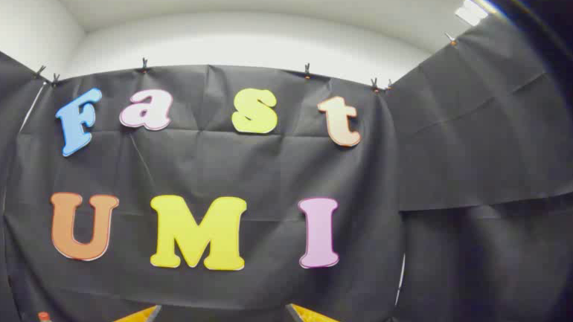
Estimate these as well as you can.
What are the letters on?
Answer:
A hanging black cloth.
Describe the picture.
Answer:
Colourful letters spelling "Fast UMI" are on a black cloth backdrop clipped up along its top edge, with a pale wall and ceiling above and yellow gripper tips at the bottom.
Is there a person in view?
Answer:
No, there is no person in view.
Please tell me the depth of the point located at (44,316) as seen from the camera. Reply in plain English.
Answer:
The point located at (44,316) sits about 22.6 cm away.
